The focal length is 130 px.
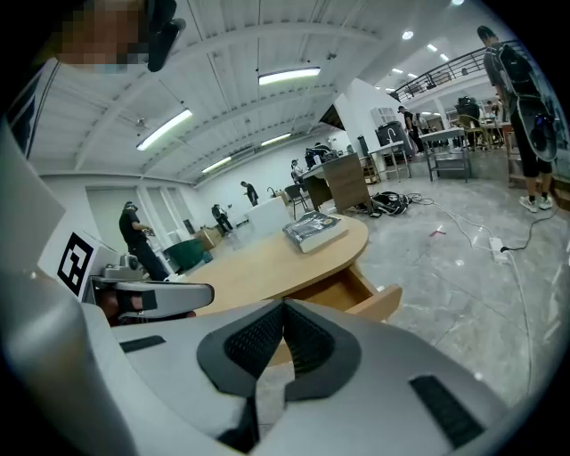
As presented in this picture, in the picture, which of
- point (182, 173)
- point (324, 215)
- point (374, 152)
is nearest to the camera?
point (324, 215)

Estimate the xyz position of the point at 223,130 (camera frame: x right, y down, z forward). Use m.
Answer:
(-1.645, -2.683, 2.872)

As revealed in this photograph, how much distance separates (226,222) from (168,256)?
2.541m

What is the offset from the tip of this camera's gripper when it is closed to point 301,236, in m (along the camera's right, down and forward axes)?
(0.063, -0.036, 0.346)

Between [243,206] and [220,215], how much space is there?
2.960 ft

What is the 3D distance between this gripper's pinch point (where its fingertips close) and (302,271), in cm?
24.4

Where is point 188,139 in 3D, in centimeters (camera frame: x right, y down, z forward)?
(-221.8, -211.5, 231.3)

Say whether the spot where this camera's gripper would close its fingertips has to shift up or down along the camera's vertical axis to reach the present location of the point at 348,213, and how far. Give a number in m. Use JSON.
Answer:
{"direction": "up", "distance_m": 0.316}

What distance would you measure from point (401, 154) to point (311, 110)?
3.157 meters

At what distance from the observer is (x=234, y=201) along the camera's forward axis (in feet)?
15.512

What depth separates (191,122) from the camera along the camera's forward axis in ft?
6.613

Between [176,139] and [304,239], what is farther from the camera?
[176,139]

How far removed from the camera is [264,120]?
3.286m

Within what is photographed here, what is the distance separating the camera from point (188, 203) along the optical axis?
415.1 cm

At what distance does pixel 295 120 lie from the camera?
384.0 cm

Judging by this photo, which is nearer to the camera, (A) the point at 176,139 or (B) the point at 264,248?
(B) the point at 264,248

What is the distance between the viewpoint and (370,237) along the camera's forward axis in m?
1.076

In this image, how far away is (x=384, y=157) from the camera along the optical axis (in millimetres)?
2621

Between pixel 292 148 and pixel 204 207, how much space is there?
3993 millimetres

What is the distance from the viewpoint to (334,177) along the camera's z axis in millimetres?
1294

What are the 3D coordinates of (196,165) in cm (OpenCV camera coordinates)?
(-295.4, -221.0, 371.8)

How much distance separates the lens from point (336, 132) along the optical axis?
4.451m

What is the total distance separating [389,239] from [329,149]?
1229mm

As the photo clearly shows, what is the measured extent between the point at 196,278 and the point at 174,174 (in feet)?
15.887

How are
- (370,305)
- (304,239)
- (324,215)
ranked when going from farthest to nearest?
(324,215) > (304,239) > (370,305)

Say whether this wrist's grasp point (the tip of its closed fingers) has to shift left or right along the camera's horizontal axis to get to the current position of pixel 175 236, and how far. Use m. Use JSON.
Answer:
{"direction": "left", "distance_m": 3.210}

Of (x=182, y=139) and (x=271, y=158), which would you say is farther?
(x=271, y=158)
